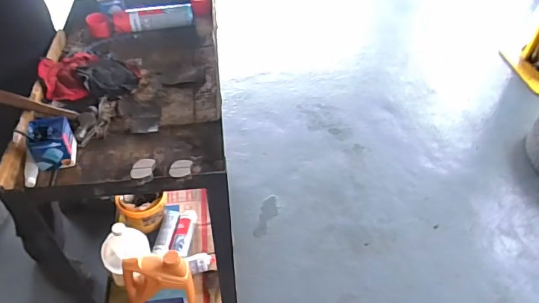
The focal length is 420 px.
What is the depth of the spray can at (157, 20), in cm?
127.1
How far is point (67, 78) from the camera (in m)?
1.060
